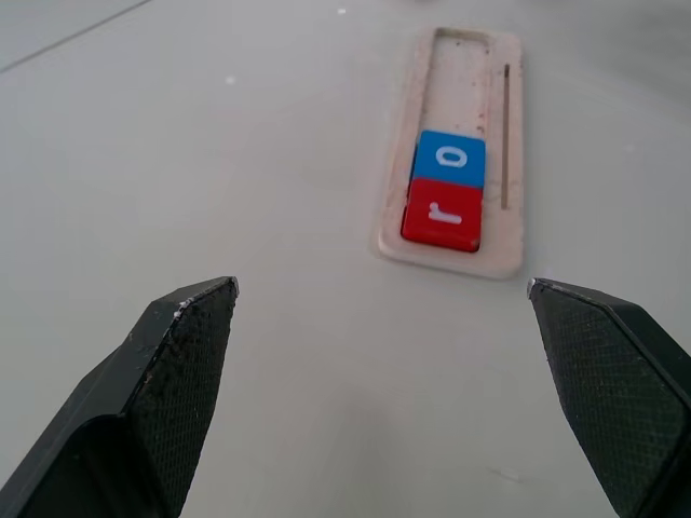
Tell me how far it is between the spot at (672, 363) and the spot at (387, 172). (in inches) Tell me briefly. Close to 5.8 in.
Compute the depth of the spot at (431, 66) in camera coordinates. (in inches) Tell me briefly. Approximately 9.3 in.
Which of these two is further from the camera: the spot at (383, 82), the spot at (672, 363)? Tell me briefly. The spot at (383, 82) is more distant.
